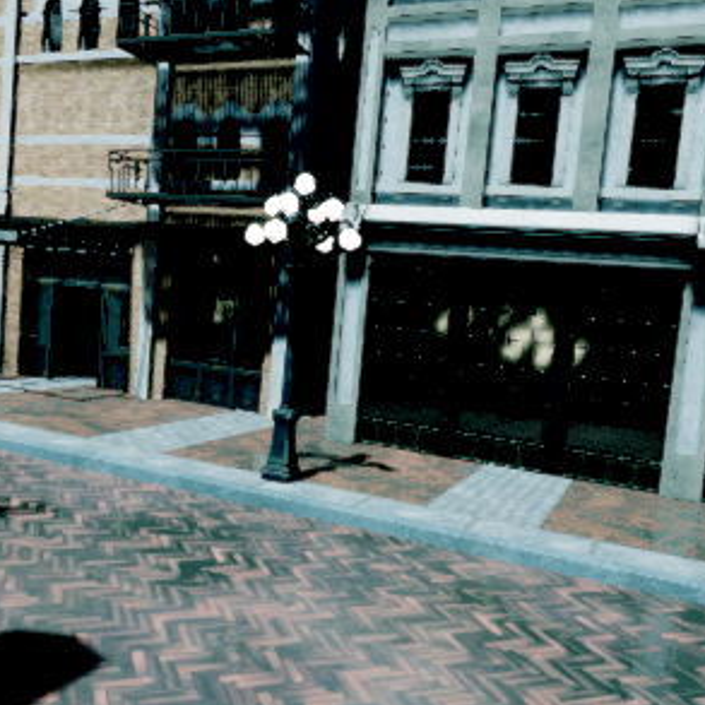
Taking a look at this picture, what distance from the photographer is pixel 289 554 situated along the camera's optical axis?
7.16 metres

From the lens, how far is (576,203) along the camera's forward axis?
35.5 feet

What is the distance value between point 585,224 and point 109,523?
722 cm

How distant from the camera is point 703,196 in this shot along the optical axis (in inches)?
402

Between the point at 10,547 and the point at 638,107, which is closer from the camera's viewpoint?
the point at 10,547

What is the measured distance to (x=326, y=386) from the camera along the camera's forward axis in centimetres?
1626

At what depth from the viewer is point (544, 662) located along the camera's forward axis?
5.42m

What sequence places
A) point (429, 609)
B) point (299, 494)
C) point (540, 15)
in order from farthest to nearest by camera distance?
point (540, 15) → point (299, 494) → point (429, 609)

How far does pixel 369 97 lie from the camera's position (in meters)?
12.0

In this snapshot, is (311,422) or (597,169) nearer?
(597,169)

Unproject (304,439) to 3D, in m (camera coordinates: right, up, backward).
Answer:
(-0.79, -1.41, -12.31)

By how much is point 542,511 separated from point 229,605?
14.8 ft

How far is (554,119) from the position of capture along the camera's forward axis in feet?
36.5

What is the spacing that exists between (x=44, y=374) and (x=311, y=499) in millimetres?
9975

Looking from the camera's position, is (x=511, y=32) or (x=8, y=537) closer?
(x=8, y=537)

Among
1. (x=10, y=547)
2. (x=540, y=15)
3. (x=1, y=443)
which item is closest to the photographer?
(x=10, y=547)

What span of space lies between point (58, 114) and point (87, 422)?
24.1 feet

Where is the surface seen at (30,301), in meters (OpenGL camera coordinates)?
(-7.00, 1.06, -16.52)

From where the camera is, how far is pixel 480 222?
11132 millimetres

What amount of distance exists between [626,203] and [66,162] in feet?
36.3

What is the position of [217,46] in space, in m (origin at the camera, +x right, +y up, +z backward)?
(-2.50, 5.60, -14.21)

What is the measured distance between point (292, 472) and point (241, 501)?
33.2 inches

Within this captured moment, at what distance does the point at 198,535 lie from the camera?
7.45 metres
